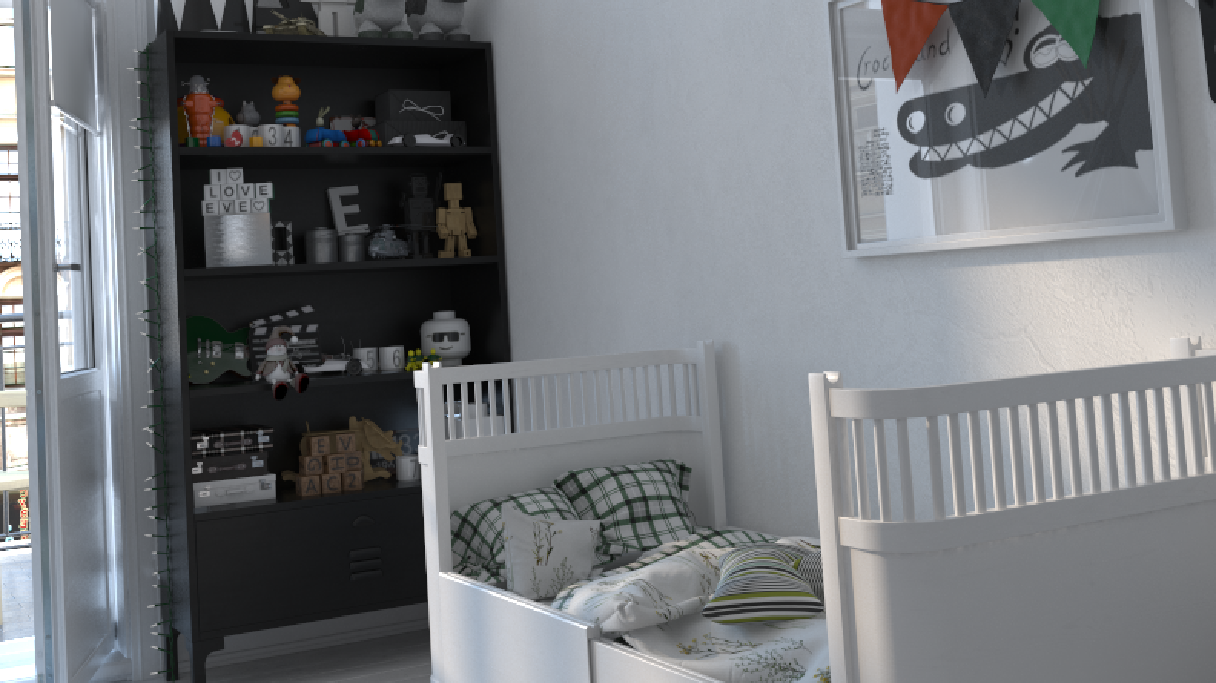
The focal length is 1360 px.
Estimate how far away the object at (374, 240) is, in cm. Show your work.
Opposite edges: (316, 246), (430, 244)
Physical size ≈ 31.8 cm
Size in the image = √((430 − 316)² + (246 − 244)²) = 114 px
Depth = focal length × physical size / size in the image = 1360 × 31.8 / 114 = 379.4 cm
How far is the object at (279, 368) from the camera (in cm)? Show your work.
Opposite edges: (274, 330), (301, 392)
Physical size ≈ 17.4 cm
Size in the image = √((301 − 274)² + (392 − 330)²) = 68 px
Depth = focal length × physical size / size in the image = 1360 × 17.4 / 68 = 348.0 cm
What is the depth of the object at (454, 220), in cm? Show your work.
Opposite edges: (453, 182), (456, 257)
Physical size ≈ 21.5 cm
Size in the image = √((456 − 453)² + (257 − 182)²) = 75 px
Depth = focal length × physical size / size in the image = 1360 × 21.5 / 75 = 389.9 cm
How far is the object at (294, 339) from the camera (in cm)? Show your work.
Opposite edges: (249, 348), (318, 333)
Physical size ≈ 19.4 cm
Size in the image = √((318 − 249)² + (348 − 333)²) = 71 px
Depth = focal length × physical size / size in the image = 1360 × 19.4 / 71 = 371.6 cm
